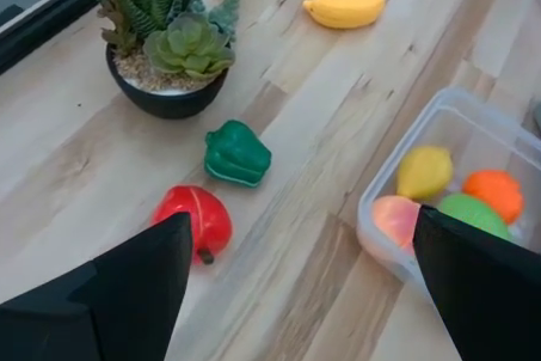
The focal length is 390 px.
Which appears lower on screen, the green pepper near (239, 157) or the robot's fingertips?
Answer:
the robot's fingertips
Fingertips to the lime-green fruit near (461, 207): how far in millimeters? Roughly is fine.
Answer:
248 mm
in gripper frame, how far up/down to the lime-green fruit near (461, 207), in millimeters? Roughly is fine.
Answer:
down 86 mm
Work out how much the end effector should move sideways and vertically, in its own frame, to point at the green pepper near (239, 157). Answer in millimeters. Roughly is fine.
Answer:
left 32 mm; down 49 mm
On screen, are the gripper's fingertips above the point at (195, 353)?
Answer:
yes
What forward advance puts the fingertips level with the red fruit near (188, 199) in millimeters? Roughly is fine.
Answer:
158 mm
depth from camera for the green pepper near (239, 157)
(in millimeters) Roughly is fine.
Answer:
311 mm
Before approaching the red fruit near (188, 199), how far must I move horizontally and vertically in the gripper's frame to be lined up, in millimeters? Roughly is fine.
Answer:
left 67 mm; down 68 mm
